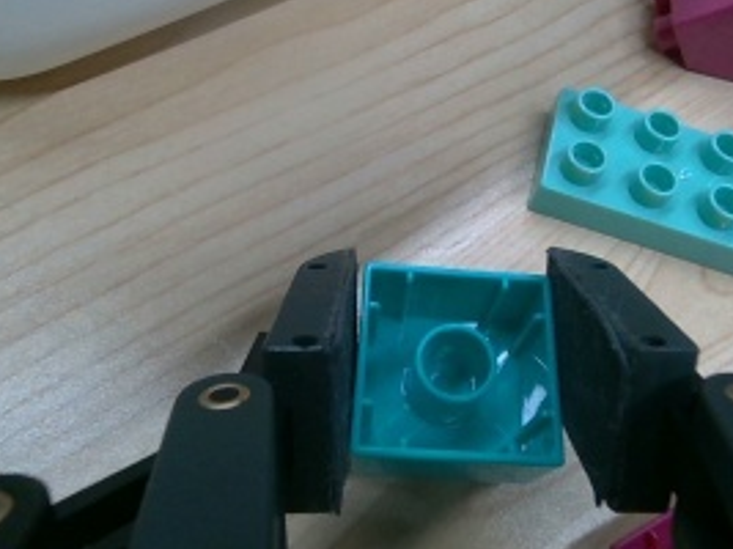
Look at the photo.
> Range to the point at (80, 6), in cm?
12.2 cm.
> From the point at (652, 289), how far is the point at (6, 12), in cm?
14.2 cm.
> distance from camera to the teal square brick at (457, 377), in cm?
8.7 cm.
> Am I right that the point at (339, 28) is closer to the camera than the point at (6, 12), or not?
No.
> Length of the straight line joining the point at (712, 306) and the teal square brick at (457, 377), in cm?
7.6 cm.
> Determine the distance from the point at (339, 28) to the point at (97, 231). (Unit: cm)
8.0 cm.
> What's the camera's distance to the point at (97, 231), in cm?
12.4 cm.
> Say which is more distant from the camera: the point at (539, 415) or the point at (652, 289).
The point at (652, 289).
